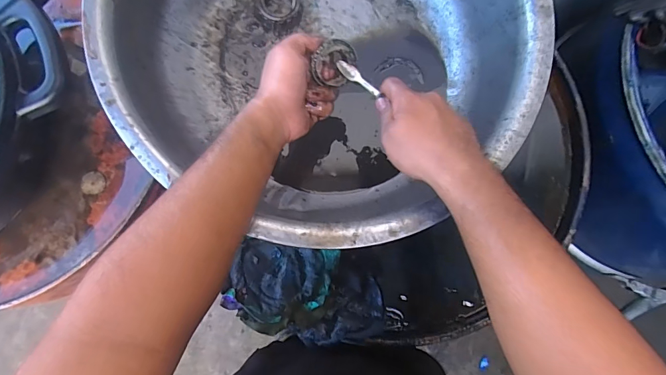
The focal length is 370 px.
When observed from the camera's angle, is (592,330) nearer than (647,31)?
Yes

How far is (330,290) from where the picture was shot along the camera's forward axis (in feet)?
1.552

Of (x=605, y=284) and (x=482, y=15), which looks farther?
(x=605, y=284)

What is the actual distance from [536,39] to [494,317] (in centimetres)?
32.0

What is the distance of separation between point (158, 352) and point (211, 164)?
0.152 meters

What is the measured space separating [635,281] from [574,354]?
0.713 metres

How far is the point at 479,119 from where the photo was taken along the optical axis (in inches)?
19.75

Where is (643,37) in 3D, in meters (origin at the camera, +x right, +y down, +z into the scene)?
(0.450, -0.218, 0.558)

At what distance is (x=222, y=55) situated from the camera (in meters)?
0.553

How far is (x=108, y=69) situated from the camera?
38.7cm

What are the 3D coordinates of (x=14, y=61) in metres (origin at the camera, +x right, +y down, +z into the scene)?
(-0.387, -0.153, 0.435)

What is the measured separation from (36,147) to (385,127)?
1.636ft

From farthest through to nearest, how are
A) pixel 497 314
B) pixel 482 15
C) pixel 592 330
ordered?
pixel 482 15, pixel 497 314, pixel 592 330

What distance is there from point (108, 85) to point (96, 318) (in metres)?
0.256

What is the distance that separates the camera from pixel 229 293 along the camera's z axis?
461mm

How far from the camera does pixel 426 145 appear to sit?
0.349 meters

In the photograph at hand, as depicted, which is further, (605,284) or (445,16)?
(605,284)

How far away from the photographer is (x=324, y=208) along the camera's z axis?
19.35 inches

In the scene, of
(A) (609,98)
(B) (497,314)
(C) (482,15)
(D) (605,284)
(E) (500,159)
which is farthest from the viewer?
(D) (605,284)

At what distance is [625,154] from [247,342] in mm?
1198

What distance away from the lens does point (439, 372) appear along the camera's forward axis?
0.578m

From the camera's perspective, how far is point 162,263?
272mm

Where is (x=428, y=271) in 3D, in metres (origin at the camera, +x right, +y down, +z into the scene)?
(0.139, 0.123, 0.554)
